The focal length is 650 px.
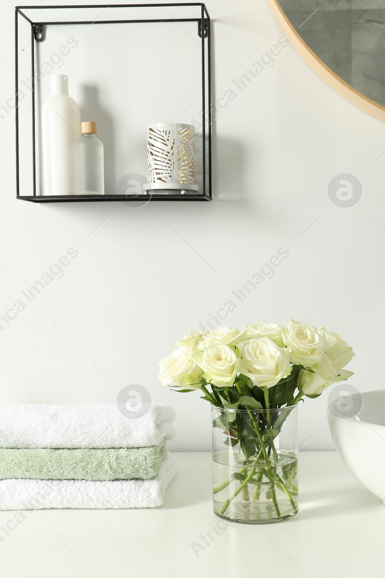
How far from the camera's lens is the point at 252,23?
1149 millimetres

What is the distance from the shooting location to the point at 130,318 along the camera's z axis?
1.19 metres

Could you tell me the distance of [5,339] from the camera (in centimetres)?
121

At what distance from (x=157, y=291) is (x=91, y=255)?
5.4 inches

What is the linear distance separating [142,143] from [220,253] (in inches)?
9.4

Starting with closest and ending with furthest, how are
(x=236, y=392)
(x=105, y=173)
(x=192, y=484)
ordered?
(x=236, y=392)
(x=192, y=484)
(x=105, y=173)

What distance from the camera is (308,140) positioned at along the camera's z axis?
1143 mm

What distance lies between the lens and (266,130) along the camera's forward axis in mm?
1150

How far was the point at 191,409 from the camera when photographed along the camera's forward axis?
117cm

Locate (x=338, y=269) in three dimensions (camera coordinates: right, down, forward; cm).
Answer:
(26, -4, 114)

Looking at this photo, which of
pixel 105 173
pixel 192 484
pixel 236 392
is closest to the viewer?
pixel 236 392

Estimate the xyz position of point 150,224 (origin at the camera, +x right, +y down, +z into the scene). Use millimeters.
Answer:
(-74, -115, 1179)

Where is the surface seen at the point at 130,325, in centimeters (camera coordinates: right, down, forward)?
(-11, 7, 119)

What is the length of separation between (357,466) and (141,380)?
0.48 metres

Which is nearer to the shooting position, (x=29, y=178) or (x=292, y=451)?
(x=292, y=451)

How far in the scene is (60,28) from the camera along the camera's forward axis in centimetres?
119

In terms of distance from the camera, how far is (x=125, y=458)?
881mm

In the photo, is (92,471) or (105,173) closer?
(92,471)

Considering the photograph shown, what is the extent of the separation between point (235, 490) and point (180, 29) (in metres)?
0.79

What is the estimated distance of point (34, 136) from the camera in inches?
45.8

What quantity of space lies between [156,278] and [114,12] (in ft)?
1.57

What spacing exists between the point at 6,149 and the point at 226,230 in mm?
422
